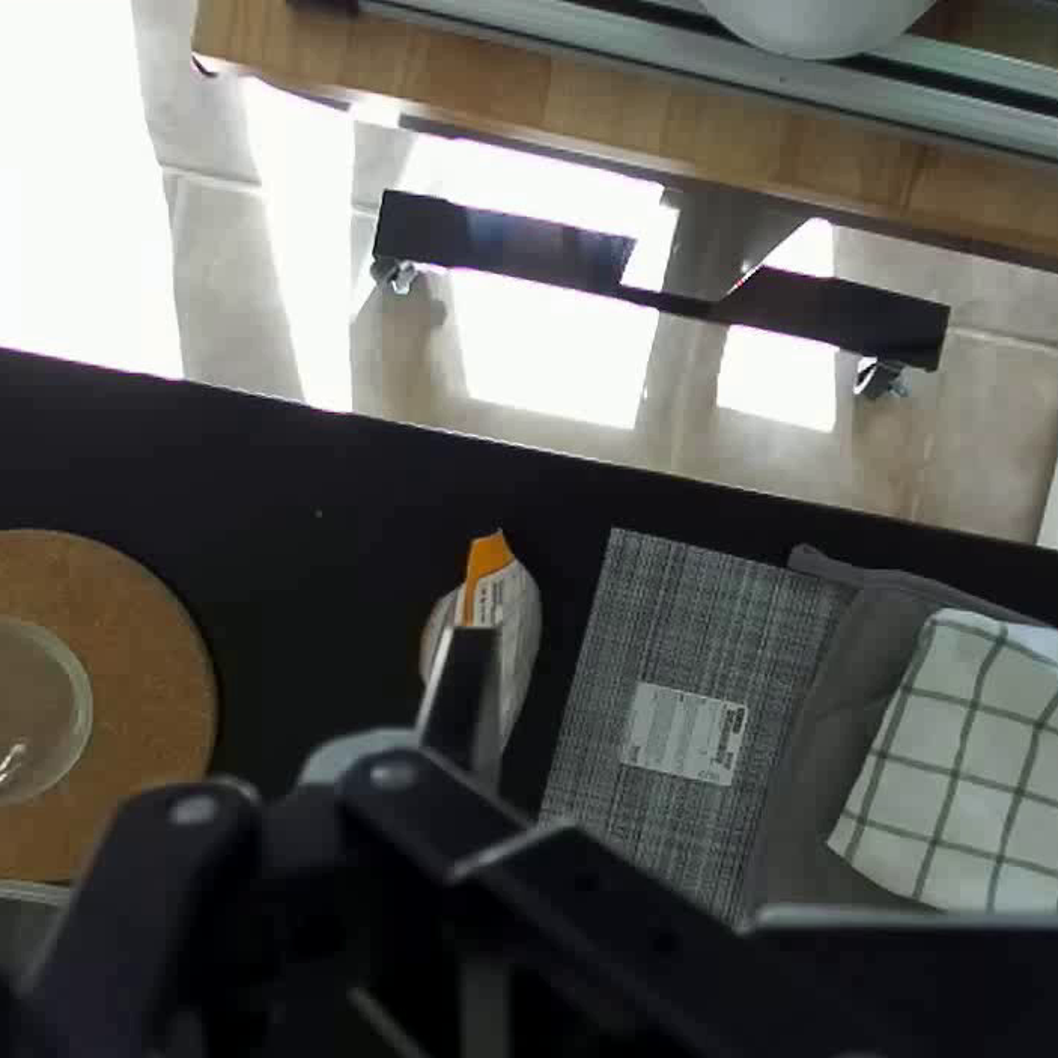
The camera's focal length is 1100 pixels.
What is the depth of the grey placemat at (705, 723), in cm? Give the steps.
Real size ≈ 11.4 cm
Edges: (575, 676), (777, 749)
Apparent size = √((777 − 575)² + (749 − 676)²) = 215 px
Depth = focal length × real size ÷ apparent size = 1100 × 11.4 ÷ 215 = 58.3 cm
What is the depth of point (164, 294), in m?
1.431
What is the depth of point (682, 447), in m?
1.461
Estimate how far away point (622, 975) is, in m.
0.080
